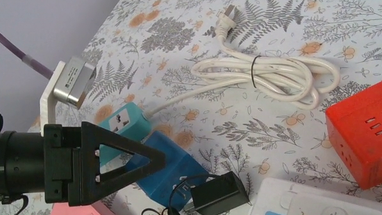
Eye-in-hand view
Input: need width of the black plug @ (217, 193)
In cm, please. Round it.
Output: 4 cm
